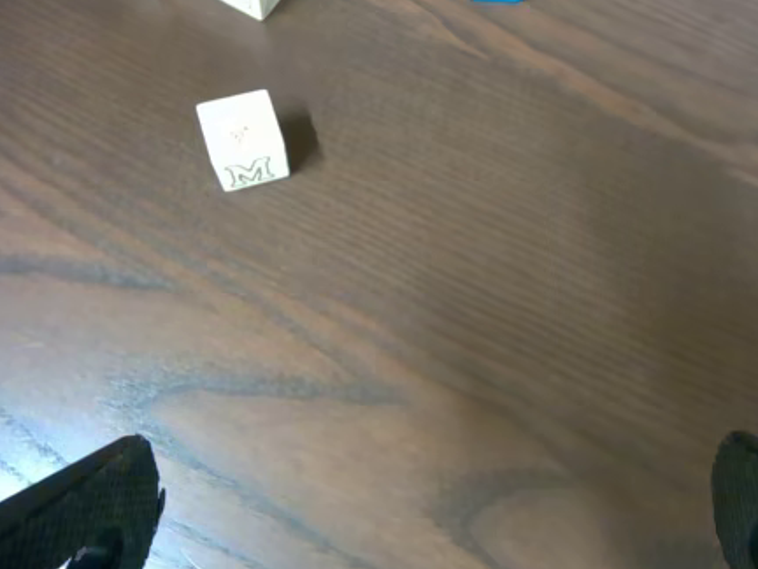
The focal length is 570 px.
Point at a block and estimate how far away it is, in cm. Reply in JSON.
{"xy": [239, 122], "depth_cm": 23.8}
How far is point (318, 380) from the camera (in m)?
0.24
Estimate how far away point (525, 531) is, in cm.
23.6
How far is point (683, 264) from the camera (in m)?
0.28
